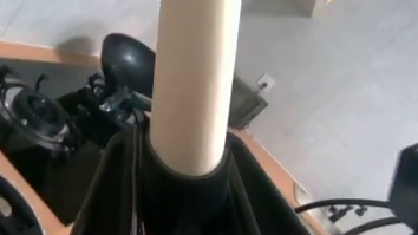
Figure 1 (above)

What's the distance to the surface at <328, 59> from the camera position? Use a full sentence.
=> The picture puts the surface at <328, 59> at a depth of 169 cm.
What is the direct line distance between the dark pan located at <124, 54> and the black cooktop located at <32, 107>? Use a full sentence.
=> The dark pan located at <124, 54> and the black cooktop located at <32, 107> are 48 cm apart.
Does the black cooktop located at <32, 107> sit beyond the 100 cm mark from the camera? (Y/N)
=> N
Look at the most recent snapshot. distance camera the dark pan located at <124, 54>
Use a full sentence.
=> The dark pan located at <124, 54> appears at a camera distance of 112 cm.
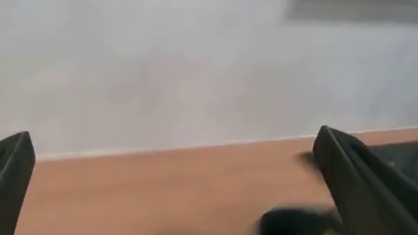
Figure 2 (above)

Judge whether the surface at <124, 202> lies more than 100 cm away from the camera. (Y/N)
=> N
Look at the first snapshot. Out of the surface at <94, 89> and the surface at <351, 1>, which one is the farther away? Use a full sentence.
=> Seen from the camera, of the surface at <94, 89> and the surface at <351, 1> the further one is the surface at <351, 1>.
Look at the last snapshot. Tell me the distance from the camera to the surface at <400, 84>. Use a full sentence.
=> The surface at <400, 84> has a depth from the camera of 90 cm.
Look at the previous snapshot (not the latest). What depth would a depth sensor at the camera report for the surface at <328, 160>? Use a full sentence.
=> The surface at <328, 160> lies at roughly 175 cm from the camera.
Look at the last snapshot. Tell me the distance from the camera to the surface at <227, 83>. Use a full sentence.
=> The estimated depth of the surface at <227, 83> from the camera is 91 cm.
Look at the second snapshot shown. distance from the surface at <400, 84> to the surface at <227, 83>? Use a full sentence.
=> The surface at <400, 84> and the surface at <227, 83> are 37 cm apart.
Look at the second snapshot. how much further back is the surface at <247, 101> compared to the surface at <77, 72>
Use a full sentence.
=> The depth gap between the surface at <77, 72> and the farther surface at <247, 101> is 23 cm.
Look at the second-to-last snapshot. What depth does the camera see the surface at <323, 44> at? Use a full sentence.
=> The range from the camera to the surface at <323, 44> is 168 cm.
